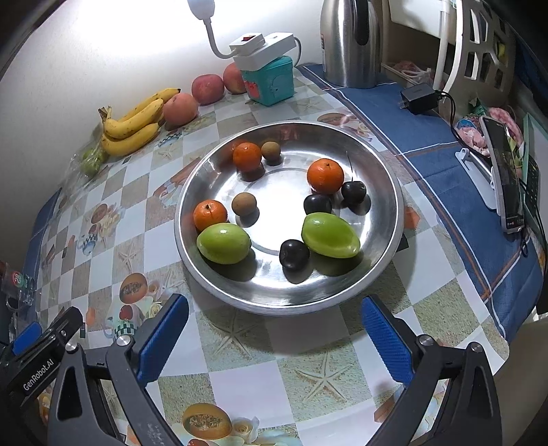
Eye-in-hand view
**Question:** In this picture, how far from the camera is the bowl at column 387, row 172? Round it.
**Answer:** about 19 cm

**Question:** Pixel column 134, row 95 or pixel column 212, row 233: which one is farther away from the camera?
**Answer:** pixel column 134, row 95

**Question:** What's the depth of pixel column 300, row 136 in this frame? Round it.
**Answer:** about 26 cm

**Question:** Is pixel column 397, row 207 in front of pixel column 321, row 413, as seen from the camera? Write 1 for yes and 0 for no.
**Answer:** 0

**Question:** nearer the camera? pixel column 124, row 349 or pixel column 236, row 284
**Answer:** pixel column 124, row 349

